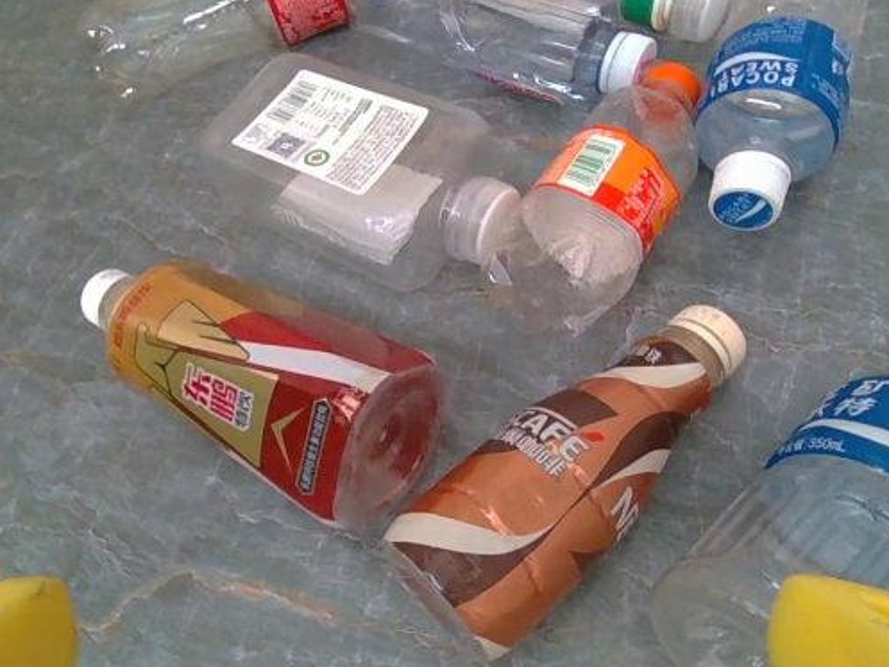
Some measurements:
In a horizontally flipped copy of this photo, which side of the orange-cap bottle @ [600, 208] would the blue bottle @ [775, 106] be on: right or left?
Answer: left
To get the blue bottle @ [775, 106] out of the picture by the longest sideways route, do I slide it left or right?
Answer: left
